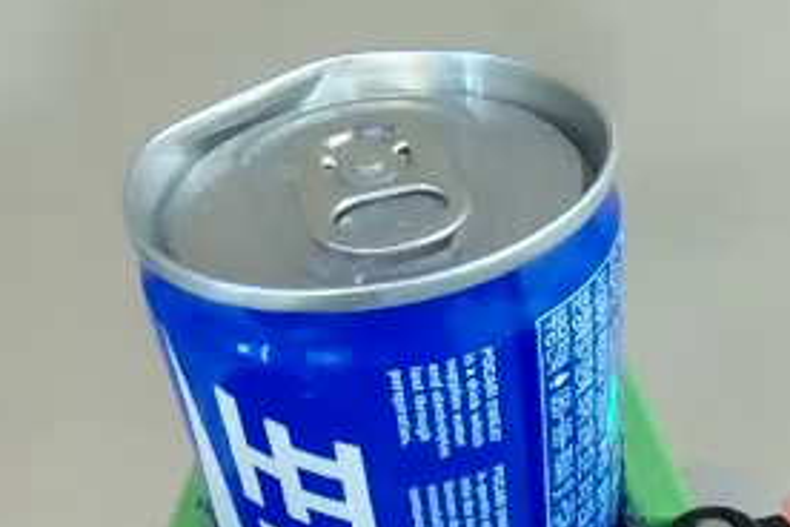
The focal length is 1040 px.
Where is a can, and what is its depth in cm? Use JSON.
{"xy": [382, 242], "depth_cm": 9.4}
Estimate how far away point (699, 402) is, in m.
0.326
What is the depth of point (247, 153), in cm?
11.1
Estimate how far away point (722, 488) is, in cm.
34.5
